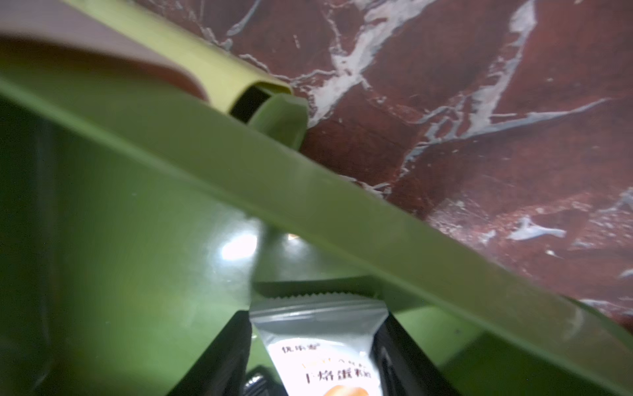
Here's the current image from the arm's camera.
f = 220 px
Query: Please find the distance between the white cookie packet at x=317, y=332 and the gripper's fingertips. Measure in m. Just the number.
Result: 0.006
